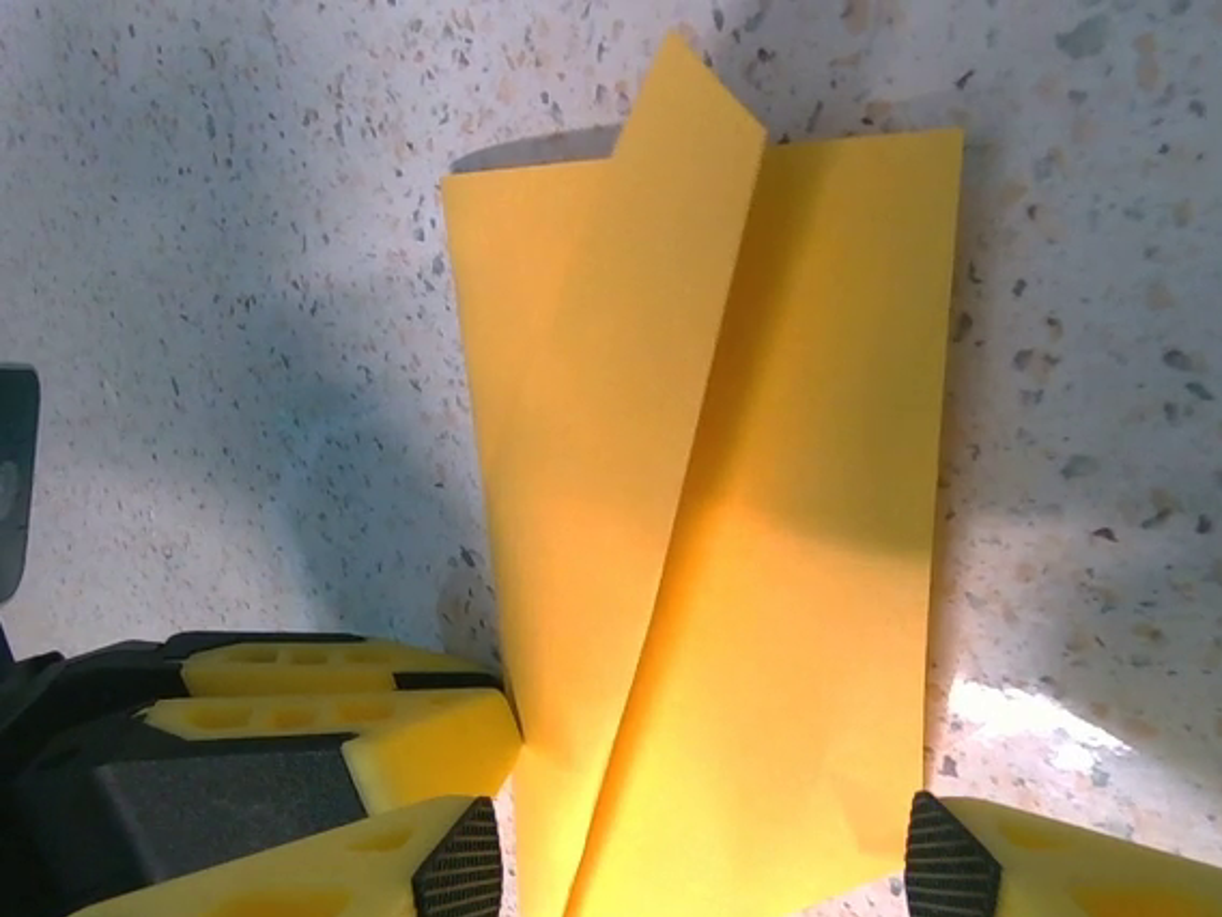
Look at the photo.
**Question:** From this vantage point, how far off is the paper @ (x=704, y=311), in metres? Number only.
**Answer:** 0.112

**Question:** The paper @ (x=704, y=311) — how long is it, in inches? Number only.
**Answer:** 5.2

